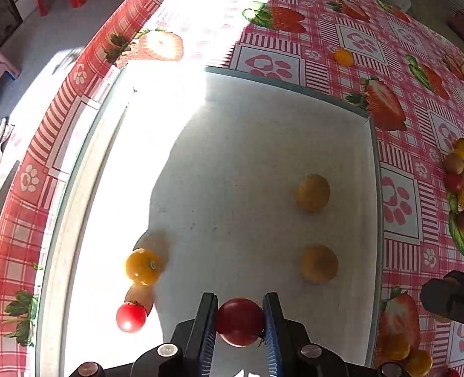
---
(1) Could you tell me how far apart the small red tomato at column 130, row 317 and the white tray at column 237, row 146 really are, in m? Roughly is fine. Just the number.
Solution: 0.14
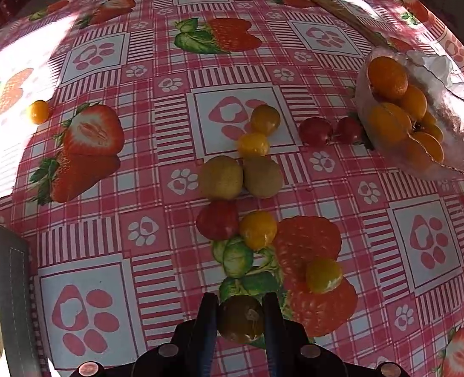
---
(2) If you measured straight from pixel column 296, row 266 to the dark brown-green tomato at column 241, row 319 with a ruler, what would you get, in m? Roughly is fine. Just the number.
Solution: 0.06
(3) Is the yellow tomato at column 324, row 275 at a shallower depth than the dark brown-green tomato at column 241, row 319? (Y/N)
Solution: N
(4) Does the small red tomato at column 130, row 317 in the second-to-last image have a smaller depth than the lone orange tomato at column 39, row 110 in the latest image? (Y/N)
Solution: Y
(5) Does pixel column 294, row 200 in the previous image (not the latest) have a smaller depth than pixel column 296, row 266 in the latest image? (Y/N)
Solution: N
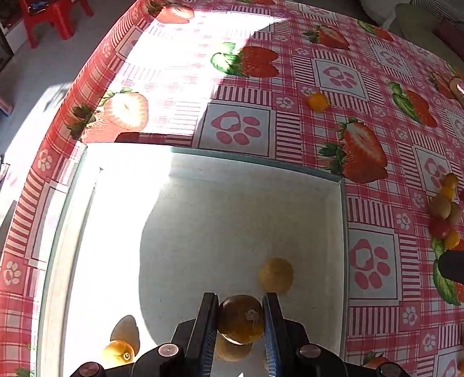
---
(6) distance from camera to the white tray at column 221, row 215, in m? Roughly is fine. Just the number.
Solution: 0.21
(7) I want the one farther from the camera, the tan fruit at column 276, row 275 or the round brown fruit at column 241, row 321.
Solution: tan fruit
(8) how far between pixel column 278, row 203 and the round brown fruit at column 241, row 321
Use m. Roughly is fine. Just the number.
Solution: 0.13
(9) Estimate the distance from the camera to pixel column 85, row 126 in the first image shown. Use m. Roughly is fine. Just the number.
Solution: 0.19
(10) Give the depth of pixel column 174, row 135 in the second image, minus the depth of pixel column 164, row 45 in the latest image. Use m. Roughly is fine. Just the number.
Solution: -0.13
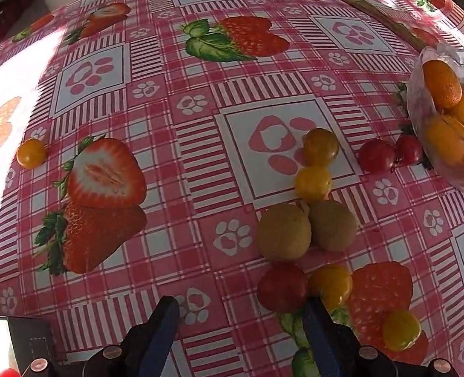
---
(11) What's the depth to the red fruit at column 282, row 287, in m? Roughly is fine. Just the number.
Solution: 0.11
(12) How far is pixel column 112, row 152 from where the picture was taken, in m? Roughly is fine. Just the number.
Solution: 0.16
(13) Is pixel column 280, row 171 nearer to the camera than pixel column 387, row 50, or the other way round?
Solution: pixel column 280, row 171
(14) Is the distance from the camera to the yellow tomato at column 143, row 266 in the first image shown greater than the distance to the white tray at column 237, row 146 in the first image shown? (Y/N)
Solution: N
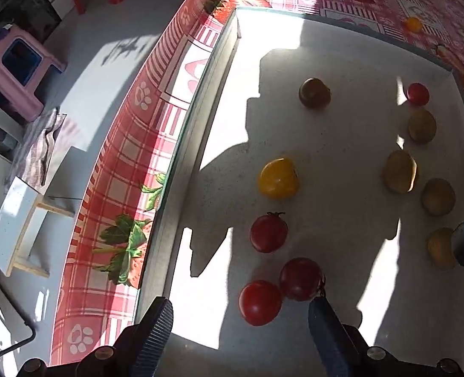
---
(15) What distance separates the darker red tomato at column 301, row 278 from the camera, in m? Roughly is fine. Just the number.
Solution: 0.12
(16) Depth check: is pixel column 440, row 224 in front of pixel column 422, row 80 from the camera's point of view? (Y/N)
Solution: Y
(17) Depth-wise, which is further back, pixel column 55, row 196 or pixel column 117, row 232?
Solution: pixel column 55, row 196
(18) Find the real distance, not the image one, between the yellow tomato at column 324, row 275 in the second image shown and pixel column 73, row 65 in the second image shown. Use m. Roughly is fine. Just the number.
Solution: 0.29
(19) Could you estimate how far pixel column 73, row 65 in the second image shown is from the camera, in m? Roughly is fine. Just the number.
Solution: 0.22
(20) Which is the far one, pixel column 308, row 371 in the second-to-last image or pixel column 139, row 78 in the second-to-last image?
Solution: pixel column 139, row 78 in the second-to-last image
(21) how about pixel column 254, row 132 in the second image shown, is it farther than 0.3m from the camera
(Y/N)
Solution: N
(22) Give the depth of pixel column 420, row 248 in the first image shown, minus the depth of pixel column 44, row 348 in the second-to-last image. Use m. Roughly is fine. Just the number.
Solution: 0.10
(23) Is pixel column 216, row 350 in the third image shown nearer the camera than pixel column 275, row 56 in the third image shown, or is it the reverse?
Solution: pixel column 216, row 350 in the third image shown
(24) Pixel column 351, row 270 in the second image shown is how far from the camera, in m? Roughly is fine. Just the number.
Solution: 0.15
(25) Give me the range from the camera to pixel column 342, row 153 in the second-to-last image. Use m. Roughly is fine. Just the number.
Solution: 0.15
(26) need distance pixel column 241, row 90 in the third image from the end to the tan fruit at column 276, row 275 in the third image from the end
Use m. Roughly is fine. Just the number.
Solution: 0.20
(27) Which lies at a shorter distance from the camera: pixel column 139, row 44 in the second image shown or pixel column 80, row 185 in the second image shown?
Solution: pixel column 80, row 185 in the second image shown
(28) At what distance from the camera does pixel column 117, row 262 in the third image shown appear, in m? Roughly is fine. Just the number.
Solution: 0.18
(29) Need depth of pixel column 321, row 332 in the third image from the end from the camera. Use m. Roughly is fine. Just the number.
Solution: 0.17
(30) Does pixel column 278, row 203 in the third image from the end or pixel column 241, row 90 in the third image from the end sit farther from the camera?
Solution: pixel column 241, row 90 in the third image from the end
